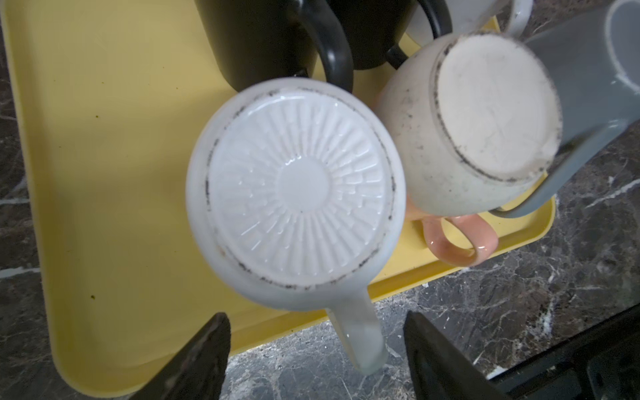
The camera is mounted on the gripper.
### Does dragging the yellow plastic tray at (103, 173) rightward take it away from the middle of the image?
no

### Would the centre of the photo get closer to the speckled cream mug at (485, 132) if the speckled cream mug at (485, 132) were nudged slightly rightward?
no

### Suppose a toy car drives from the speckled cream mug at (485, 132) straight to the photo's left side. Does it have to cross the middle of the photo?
yes

